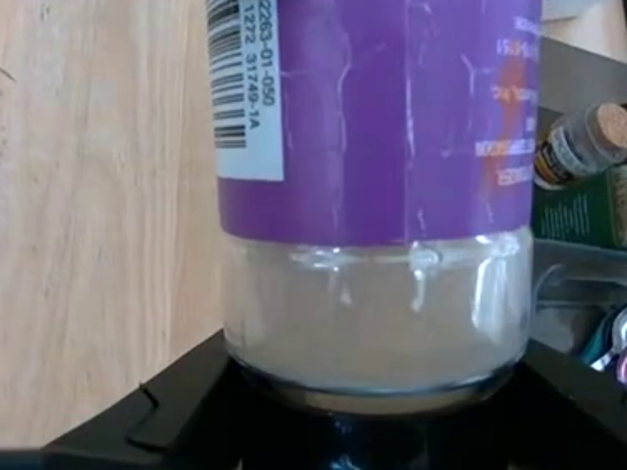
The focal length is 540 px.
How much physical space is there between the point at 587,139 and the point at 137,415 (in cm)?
31.9

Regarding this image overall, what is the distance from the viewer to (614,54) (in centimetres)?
42.8

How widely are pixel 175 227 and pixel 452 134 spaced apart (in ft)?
0.719

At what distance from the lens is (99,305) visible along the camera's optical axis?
245mm

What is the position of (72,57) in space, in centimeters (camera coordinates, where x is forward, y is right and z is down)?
(27.0, -12.1, -8.9)

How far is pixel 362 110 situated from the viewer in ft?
0.209

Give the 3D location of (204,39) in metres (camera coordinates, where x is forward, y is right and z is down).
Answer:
(0.299, -0.060, -0.108)

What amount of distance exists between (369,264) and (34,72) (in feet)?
0.836

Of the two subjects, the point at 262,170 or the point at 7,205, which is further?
the point at 7,205

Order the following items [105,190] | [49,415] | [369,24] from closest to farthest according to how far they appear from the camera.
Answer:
[369,24]
[49,415]
[105,190]

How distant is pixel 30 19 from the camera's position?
0.875ft

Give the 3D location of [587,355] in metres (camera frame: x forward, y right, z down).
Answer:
(0.326, 0.168, 0.074)

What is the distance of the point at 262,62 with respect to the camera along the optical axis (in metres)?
0.068

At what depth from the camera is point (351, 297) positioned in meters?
0.067

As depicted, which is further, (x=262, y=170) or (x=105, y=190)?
(x=105, y=190)

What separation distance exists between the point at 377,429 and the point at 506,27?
0.053m

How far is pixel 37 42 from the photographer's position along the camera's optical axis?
0.265 m

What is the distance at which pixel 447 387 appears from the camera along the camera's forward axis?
0.070 metres

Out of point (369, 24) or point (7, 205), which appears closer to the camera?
point (369, 24)

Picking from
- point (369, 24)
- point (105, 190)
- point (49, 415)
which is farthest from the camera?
point (105, 190)

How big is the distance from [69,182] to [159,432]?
0.222 metres

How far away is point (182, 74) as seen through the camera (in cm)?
28.9

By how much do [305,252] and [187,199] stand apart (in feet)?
0.704
